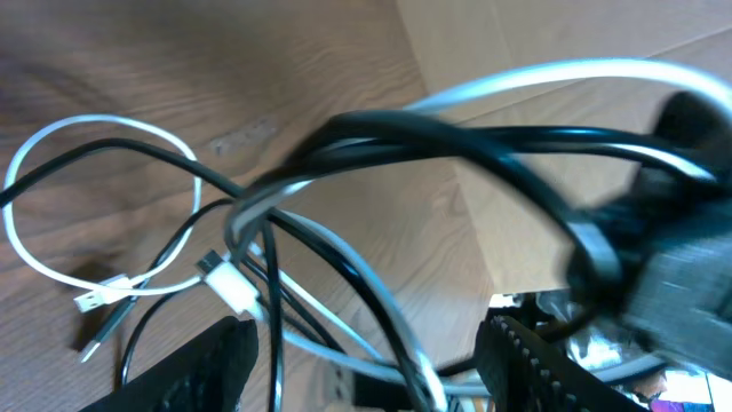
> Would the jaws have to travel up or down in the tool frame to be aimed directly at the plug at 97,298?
Down.
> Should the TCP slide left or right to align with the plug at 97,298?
Left.
